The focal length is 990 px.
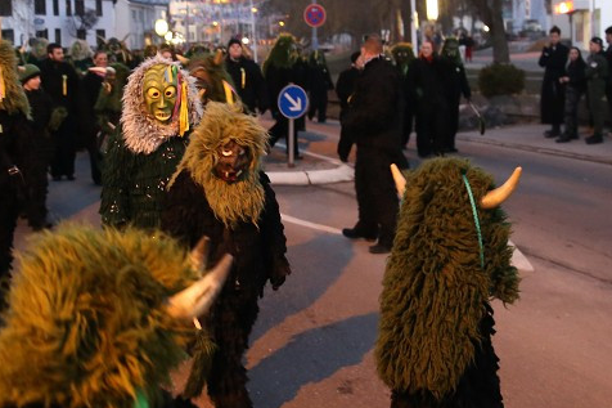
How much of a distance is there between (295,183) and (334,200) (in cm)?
142

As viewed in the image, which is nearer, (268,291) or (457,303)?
(457,303)

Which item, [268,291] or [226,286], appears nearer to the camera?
[226,286]

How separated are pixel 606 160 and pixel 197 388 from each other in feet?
40.6

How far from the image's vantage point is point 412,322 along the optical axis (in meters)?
3.74

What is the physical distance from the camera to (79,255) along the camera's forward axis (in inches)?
97.6

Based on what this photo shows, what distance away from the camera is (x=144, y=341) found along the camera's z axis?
2.46m

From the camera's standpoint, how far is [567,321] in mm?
7586

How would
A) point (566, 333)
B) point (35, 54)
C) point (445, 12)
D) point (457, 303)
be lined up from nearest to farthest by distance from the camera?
point (457, 303)
point (566, 333)
point (35, 54)
point (445, 12)

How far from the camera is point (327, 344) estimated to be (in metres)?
7.01

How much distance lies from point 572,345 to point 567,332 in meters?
0.31

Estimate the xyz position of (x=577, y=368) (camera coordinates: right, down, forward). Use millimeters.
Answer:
(1732, 1043, 6490)

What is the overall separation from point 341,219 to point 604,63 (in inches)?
330

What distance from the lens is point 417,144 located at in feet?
58.1

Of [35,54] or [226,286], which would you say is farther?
[35,54]

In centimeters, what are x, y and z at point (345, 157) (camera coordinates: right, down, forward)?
(50, -60, 1268)

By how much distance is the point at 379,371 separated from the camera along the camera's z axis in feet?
12.6

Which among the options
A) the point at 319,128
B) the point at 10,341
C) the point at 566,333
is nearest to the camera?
the point at 10,341

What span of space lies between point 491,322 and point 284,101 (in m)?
10.4

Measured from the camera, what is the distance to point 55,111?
42.2ft

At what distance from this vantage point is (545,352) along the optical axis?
6.81 metres

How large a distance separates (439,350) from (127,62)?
13.9 metres

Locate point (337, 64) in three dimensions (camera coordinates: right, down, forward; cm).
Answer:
(142, -628, 4440)
